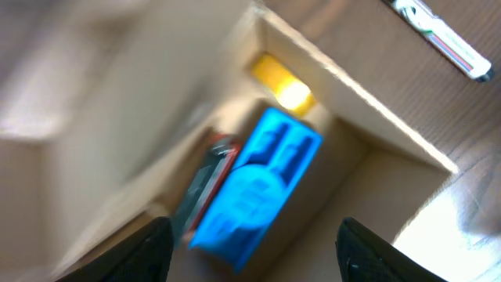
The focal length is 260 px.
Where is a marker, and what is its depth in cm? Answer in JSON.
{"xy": [456, 51], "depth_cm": 20.2}
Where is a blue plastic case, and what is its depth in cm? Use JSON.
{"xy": [274, 160], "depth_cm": 21.1}
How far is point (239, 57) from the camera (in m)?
0.161
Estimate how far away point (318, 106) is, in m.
0.226
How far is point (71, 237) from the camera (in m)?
0.150
